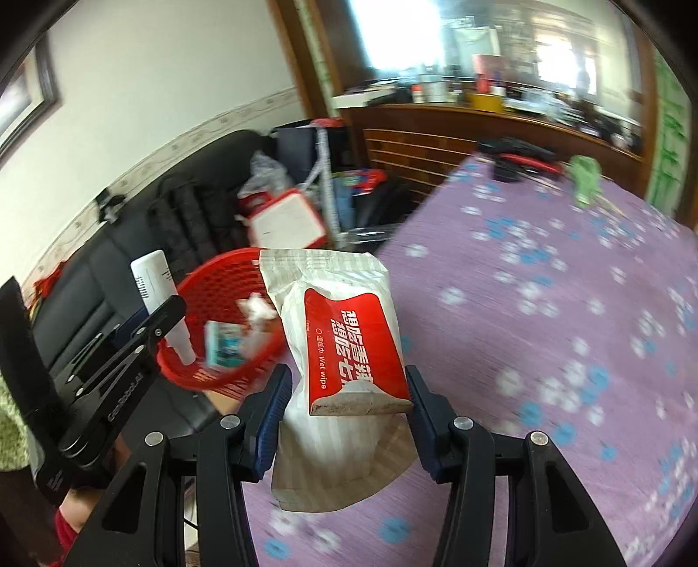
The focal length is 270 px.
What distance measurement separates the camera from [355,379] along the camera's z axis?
0.09 metres

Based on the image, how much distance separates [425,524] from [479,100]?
0.94 m

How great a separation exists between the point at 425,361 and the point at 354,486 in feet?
0.51

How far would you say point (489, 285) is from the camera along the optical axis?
0.884 feet

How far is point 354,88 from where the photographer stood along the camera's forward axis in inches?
35.32

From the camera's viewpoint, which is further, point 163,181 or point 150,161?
point 150,161

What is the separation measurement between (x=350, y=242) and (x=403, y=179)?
43.3 cm

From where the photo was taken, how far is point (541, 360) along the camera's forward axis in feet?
0.65

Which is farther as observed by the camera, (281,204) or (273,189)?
(273,189)

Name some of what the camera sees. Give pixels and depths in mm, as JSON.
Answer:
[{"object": "wipes pack", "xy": [344, 349], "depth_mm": 100}]

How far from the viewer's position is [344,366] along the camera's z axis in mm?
95

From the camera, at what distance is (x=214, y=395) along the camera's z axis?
41.9 cm

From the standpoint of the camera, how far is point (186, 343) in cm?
19.5

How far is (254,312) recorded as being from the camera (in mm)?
378

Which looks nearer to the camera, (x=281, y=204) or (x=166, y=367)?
(x=166, y=367)

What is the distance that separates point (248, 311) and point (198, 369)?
12.0 centimetres

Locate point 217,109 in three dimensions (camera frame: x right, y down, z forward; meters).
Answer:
(-0.649, -0.983, 0.995)

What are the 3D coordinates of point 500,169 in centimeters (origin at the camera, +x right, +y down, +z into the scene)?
(30.5, -25.7, 41.1)
